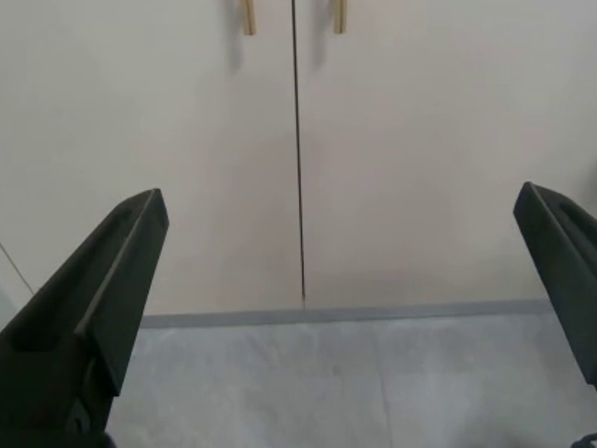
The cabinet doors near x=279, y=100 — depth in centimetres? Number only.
48.5
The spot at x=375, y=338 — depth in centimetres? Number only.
80.4
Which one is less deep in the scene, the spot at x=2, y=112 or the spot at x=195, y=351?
spot at x=2, y=112
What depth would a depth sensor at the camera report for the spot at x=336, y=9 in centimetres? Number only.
40.4
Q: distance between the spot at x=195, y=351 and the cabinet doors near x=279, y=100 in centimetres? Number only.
47.7
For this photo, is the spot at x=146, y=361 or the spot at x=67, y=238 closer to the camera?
spot at x=67, y=238
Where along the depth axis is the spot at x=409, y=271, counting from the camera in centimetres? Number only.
68.3
